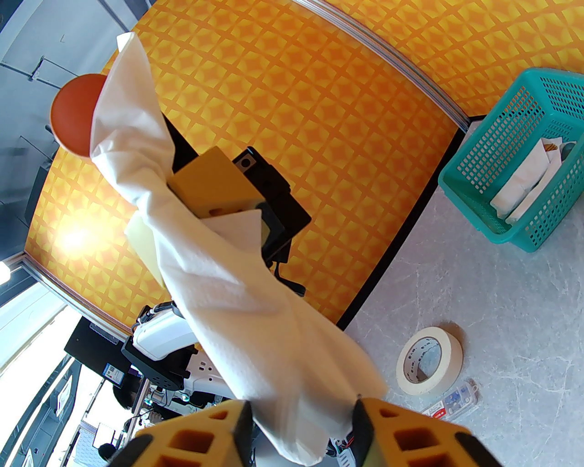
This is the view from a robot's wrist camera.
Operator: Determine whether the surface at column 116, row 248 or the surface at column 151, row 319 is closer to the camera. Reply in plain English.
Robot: The closer one is the surface at column 151, row 319.
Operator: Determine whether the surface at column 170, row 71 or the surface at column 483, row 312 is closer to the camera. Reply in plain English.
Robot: The closer one is the surface at column 483, row 312.
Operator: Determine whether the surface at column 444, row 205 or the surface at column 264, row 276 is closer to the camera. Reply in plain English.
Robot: The closer one is the surface at column 264, row 276.
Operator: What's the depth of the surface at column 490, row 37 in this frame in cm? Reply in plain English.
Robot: 38.4 centimeters.
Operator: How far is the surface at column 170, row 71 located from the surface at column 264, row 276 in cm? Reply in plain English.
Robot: ~74.0 centimeters
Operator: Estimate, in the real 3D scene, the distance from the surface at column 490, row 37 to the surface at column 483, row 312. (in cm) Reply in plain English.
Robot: Around 53.1 centimeters.
